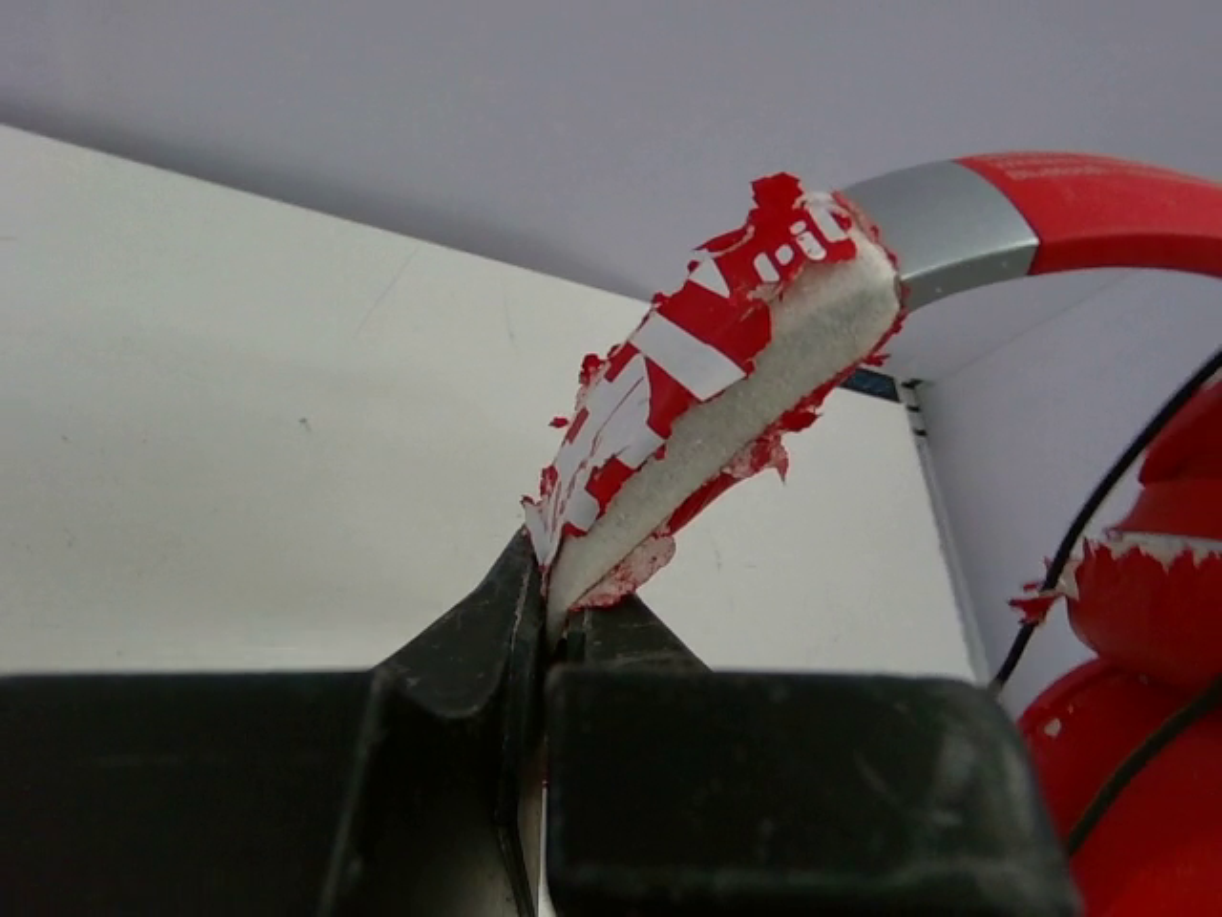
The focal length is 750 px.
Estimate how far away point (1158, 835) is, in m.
0.139
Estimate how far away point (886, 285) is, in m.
0.079
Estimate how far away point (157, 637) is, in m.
0.387
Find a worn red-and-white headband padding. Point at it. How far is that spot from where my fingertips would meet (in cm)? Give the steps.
Where the fingertips would meet: at (569, 550), depth ≈ 14.9 cm
Worn red-and-white headband padding: at (791, 300), depth ≈ 8.0 cm
Ahead = object depth - fingertip depth = 8.0 - 14.9 = -6.9 cm
Right of the fingertips ≈ 2.6 cm
Down from the fingertips ≈ -3.4 cm
Straight-line distance = √(ahead² + right² + down²) = √((-6.9)² + 2.6² + (-3.4)²) = 8.1 cm
